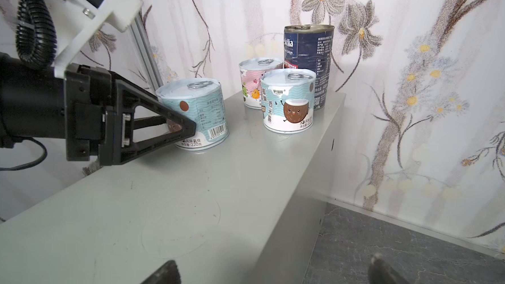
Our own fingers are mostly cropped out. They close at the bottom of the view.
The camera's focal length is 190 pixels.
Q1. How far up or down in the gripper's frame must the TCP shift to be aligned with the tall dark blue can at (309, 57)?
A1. Move the gripper 3.5 inches up.

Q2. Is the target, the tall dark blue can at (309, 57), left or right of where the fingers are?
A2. The answer is right.

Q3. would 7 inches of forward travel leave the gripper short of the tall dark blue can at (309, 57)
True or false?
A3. true

